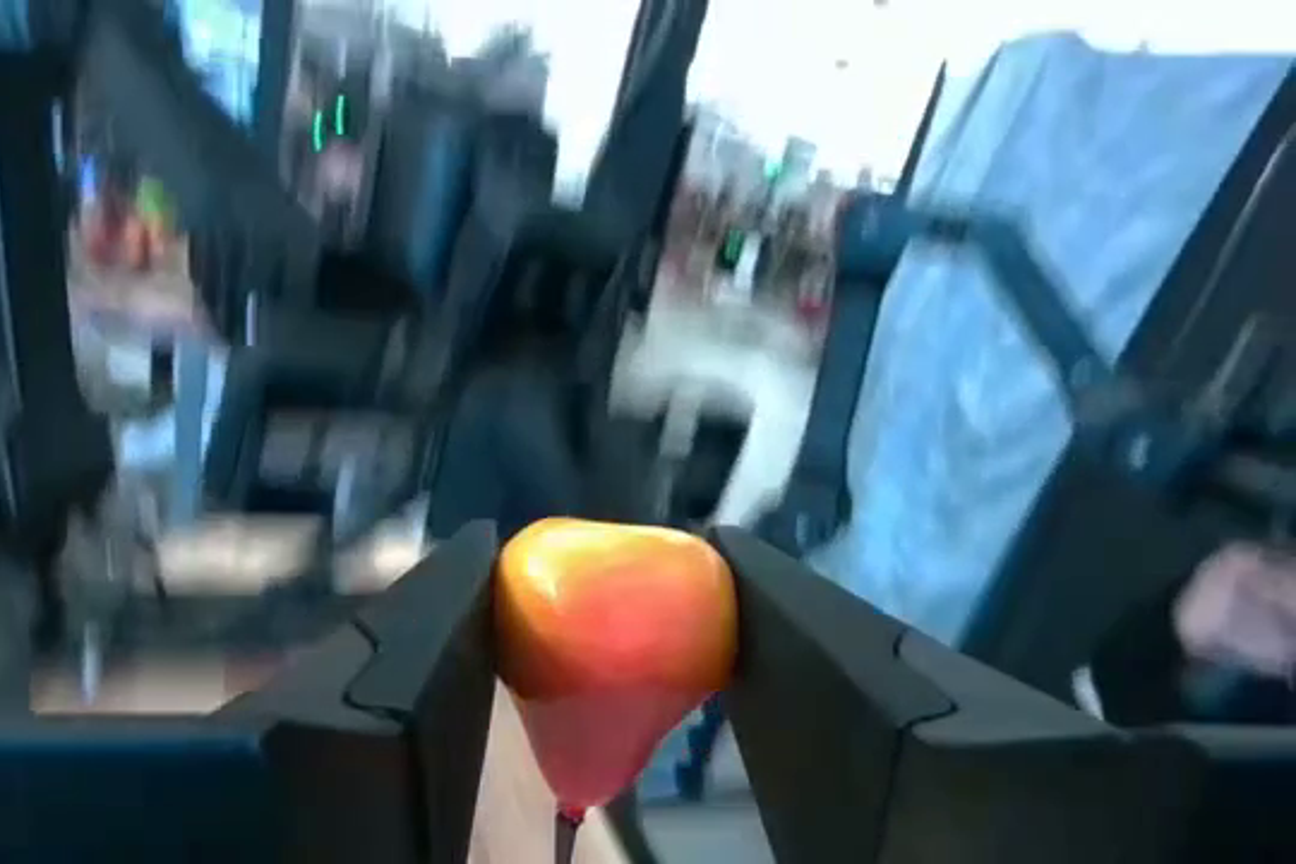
Quick check: width of the orange fruit?
A: 1.6 in
B: 1.1 in
B: 1.1 in
Depth to the orange fruit, please.
A: 5.3 in
B: 3.3 in
B: 3.3 in
